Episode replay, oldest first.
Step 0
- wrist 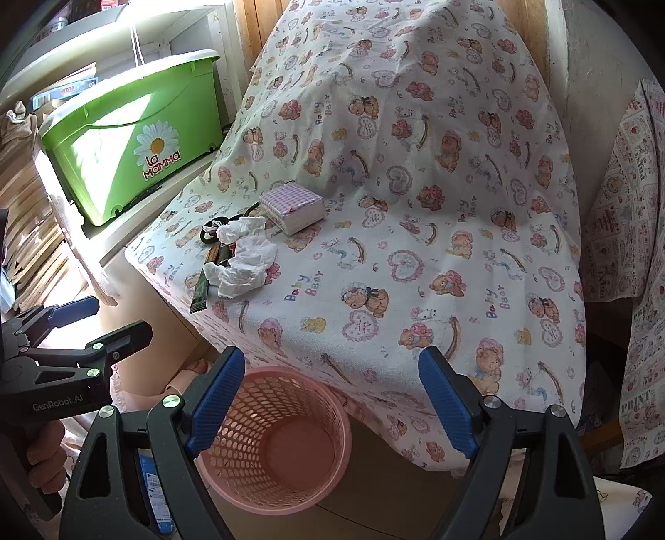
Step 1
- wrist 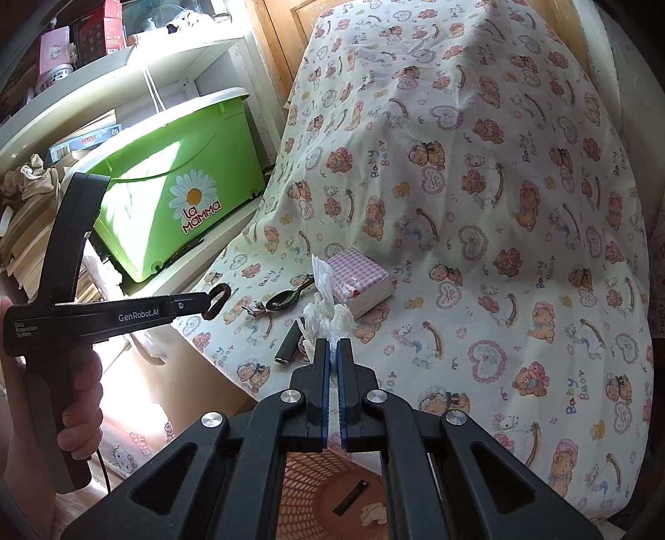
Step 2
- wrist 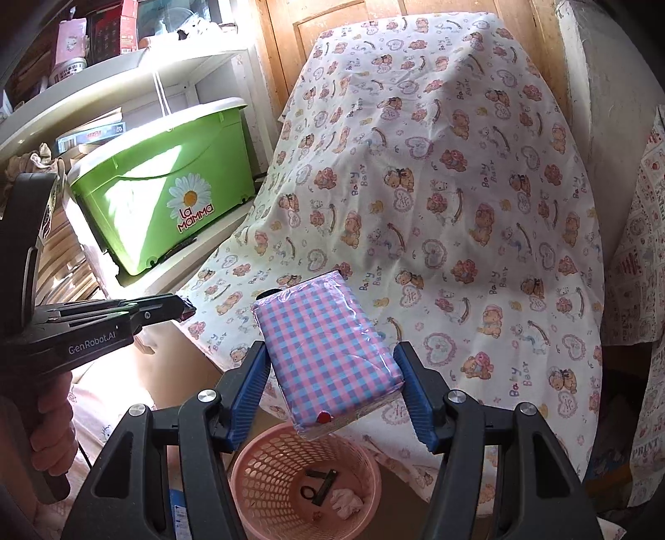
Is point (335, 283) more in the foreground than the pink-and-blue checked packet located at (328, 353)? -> Nope
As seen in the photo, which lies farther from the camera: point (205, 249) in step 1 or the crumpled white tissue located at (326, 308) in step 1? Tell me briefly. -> Farther: point (205, 249) in step 1
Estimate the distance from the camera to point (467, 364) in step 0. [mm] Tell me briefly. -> Roughly 150 mm.
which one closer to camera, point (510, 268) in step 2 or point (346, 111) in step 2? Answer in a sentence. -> Point (510, 268) in step 2 is nearer the lens.
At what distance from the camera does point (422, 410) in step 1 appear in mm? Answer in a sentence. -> Its depth is about 156 mm.
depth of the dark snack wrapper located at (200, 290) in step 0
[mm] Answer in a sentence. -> It's 216 mm away.
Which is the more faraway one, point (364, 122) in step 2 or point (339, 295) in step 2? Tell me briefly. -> point (364, 122) in step 2
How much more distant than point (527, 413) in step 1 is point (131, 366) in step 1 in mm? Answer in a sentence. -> I'd say 227 mm.
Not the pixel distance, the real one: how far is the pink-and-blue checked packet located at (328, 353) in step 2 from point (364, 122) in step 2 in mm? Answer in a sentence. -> It's about 312 mm.
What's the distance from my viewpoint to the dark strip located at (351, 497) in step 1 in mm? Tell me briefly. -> Looks like 399 mm.
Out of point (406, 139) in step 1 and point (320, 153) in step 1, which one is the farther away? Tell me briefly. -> Point (320, 153) in step 1, I'd say.
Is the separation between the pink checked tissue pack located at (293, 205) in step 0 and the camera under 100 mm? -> Nope
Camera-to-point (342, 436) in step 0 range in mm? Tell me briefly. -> Roughly 321 mm.
